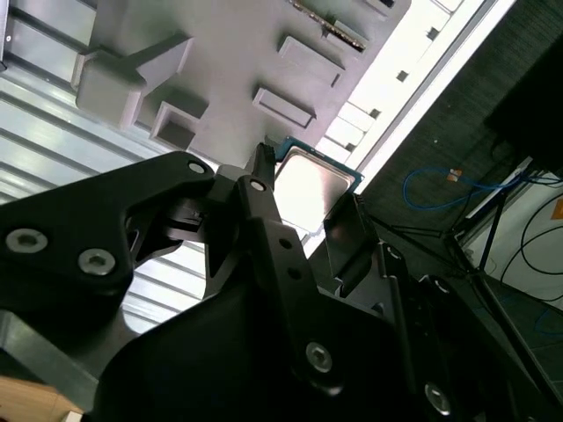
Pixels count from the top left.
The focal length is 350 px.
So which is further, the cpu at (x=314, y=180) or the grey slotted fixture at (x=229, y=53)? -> The grey slotted fixture
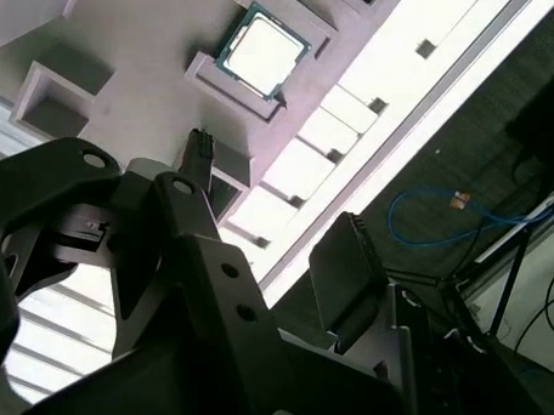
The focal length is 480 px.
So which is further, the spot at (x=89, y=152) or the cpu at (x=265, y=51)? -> The cpu at (x=265, y=51)
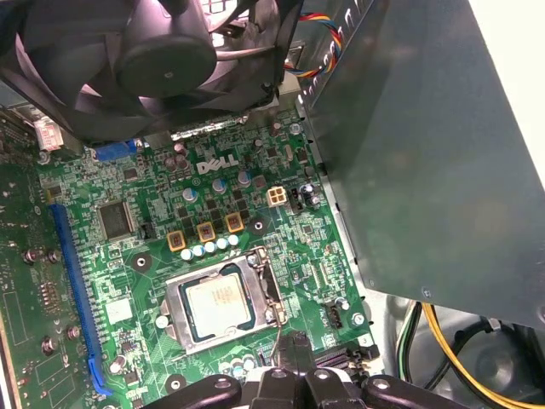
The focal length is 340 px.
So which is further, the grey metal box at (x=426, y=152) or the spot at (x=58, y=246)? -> The spot at (x=58, y=246)
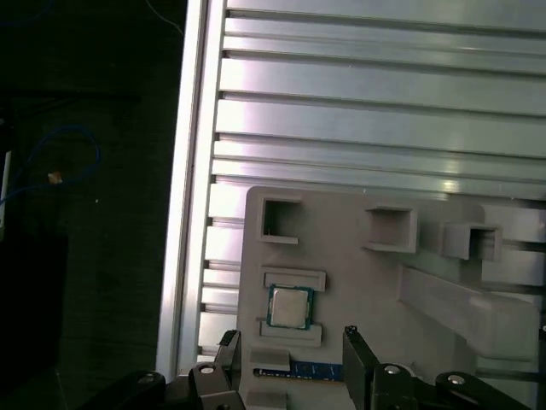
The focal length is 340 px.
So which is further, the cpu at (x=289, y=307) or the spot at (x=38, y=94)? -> The spot at (x=38, y=94)
